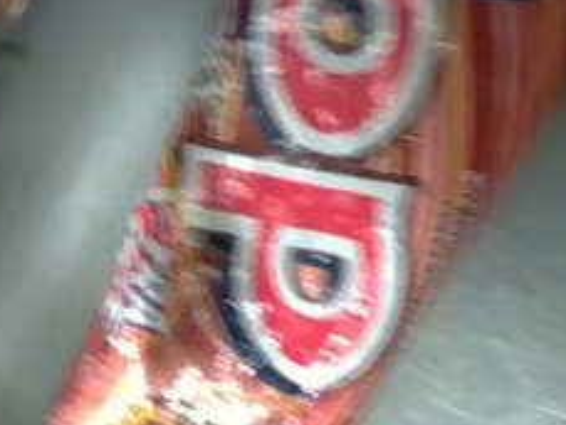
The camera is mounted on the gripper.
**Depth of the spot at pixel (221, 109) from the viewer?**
Approx. 10.8 cm.

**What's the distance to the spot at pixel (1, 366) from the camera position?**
Approx. 15.1 cm.

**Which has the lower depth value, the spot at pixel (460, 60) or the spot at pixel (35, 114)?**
The spot at pixel (460, 60).

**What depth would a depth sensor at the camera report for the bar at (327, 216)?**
Approx. 10.6 cm.

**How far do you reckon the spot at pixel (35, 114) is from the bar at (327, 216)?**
Approx. 5.2 cm.

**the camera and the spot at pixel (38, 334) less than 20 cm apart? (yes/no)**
Yes.

